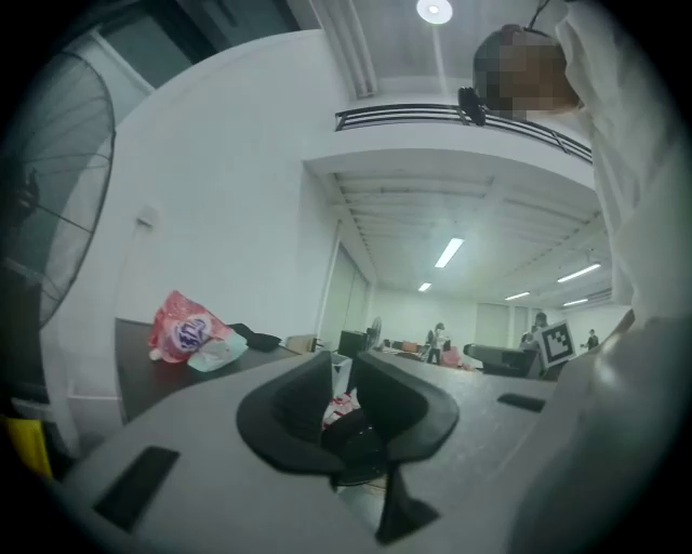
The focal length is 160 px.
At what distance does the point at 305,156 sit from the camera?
1.472 metres

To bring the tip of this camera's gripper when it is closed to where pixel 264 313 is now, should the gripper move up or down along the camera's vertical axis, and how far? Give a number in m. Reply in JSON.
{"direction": "down", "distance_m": 0.268}

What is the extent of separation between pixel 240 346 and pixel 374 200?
2381mm

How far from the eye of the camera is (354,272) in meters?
4.182

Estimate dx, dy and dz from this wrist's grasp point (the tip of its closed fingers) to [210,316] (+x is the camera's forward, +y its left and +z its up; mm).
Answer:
(273, 394, -67)

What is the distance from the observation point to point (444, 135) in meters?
1.034

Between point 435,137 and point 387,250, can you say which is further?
point 387,250

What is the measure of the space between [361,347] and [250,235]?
2464 millimetres

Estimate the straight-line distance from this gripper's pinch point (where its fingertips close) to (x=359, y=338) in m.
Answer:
2.875

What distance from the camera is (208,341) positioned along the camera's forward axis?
0.301m

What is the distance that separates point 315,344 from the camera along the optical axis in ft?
6.425

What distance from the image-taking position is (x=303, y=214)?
1.625m

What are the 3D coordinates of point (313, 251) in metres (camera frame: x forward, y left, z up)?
(1.908, 0.383, 0.274)

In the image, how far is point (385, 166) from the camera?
53.55 inches

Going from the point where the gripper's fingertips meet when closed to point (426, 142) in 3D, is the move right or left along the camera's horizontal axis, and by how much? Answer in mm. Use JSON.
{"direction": "right", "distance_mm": 678}

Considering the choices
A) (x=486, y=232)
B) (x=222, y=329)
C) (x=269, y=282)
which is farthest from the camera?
(x=486, y=232)

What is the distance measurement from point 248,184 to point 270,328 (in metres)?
1.170

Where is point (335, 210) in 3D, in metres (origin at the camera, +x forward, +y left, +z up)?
(2.337, 0.142, 0.956)

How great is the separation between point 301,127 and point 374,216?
1.740m

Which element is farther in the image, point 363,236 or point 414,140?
point 363,236

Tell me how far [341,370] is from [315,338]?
22.47 inches

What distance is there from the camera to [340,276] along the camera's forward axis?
3264 mm

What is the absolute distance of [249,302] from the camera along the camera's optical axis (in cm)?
110.3

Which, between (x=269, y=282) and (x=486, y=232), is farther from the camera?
(x=486, y=232)

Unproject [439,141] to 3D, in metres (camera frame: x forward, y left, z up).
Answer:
(1.041, -0.797, 1.130)

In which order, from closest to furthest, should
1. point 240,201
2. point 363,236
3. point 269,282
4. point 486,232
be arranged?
1. point 240,201
2. point 269,282
3. point 486,232
4. point 363,236

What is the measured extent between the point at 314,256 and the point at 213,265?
1.212 metres
